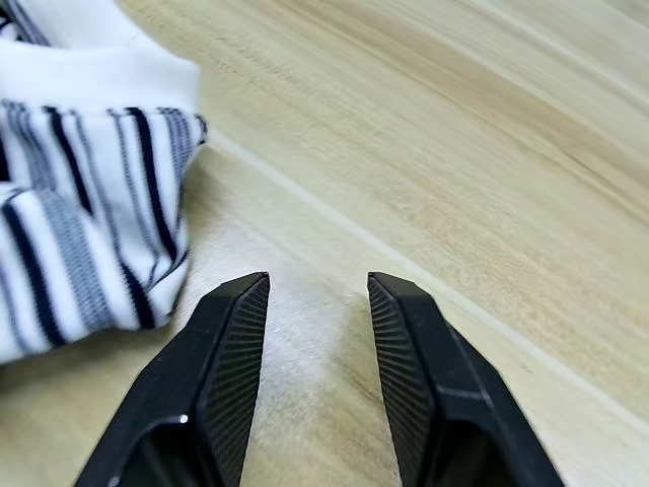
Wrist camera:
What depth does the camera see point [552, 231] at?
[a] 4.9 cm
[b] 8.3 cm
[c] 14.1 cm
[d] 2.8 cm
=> c
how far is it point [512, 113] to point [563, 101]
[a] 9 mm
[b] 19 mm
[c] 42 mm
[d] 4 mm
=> c
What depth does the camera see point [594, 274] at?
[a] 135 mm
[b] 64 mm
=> a
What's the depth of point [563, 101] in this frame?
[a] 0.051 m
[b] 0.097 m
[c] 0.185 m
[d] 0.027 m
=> c
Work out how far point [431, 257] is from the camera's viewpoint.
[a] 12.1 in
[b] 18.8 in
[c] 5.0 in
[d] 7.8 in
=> c
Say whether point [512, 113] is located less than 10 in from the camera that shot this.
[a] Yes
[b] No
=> a
